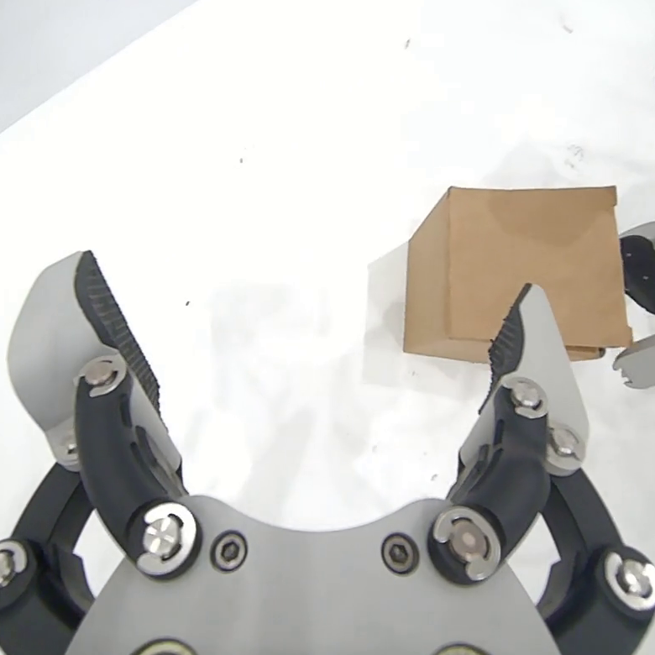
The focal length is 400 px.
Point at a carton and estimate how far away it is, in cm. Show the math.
Location: (510, 273)
Opposite edges: (405, 275), (622, 275)
Size in pixels = 622 - 405 = 217 px
Real size ≈ 11.7 cm
Distance from the camera = focal length * real size / size in pixels = 400 * 11.7 / 217 = 21.6 cm
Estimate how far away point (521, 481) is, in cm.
7.0
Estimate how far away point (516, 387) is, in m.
0.09
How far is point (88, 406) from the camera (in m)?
0.07
